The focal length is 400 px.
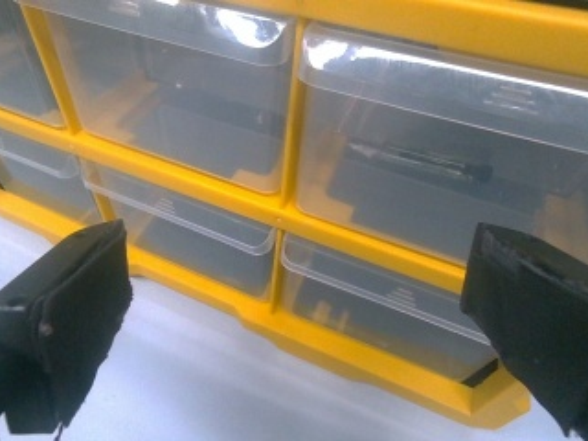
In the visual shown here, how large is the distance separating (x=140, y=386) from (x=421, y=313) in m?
0.170

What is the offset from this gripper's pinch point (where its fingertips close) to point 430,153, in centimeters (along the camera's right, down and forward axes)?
(4.7, -2.8, 2.2)

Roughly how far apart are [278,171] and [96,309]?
107 millimetres

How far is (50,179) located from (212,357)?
0.519 ft

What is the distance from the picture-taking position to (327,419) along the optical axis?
23.6 centimetres

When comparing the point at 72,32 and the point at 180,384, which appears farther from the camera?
the point at 180,384

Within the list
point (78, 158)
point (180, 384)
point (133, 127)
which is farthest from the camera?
point (180, 384)

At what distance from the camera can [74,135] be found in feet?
0.663

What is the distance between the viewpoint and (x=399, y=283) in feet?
0.582

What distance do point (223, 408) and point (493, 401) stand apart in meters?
0.145

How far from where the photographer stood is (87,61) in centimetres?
16.6

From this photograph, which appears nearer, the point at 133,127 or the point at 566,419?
the point at 566,419

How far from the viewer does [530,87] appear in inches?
4.23

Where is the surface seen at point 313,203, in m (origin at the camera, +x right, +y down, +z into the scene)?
(0.008, -0.007, 0.172)

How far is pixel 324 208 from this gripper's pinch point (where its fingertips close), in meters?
0.062

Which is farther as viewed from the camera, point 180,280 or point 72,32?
point 180,280

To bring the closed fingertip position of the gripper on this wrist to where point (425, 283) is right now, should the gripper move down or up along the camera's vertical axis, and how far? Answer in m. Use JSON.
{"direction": "down", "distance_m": 0.020}

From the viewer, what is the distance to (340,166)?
0.153 meters

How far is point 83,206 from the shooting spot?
257 millimetres

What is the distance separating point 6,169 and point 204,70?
0.213 meters

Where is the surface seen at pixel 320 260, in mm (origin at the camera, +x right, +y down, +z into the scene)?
(12, 18, 185)

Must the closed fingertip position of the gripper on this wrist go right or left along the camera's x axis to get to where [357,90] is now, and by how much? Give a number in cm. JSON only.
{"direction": "right", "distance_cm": 2.1}

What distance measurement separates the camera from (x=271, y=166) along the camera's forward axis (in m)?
0.168

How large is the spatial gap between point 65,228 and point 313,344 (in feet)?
0.636

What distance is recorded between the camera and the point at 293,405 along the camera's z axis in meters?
0.238

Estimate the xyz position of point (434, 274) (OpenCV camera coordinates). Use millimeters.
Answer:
(56, 22, 167)

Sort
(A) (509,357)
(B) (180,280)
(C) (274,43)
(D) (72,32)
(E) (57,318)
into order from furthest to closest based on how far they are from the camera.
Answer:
(B) (180,280) → (D) (72,32) → (C) (274,43) → (A) (509,357) → (E) (57,318)
